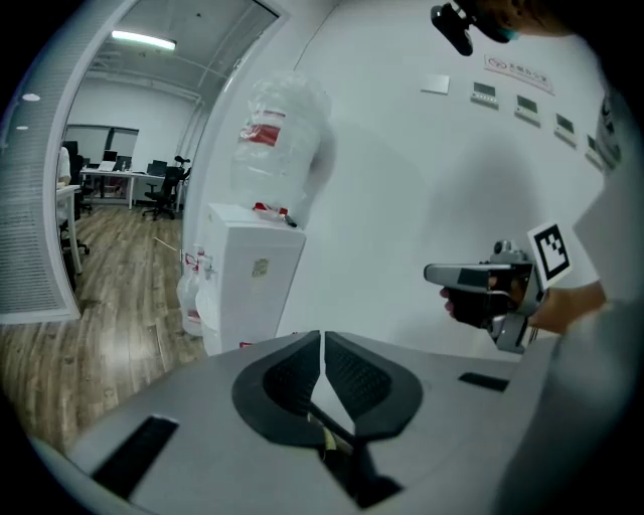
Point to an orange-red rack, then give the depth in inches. This image doesn't seem to have an orange-red rack in it.
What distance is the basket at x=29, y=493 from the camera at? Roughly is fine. I can't spot any basket.
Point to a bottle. x=278, y=130
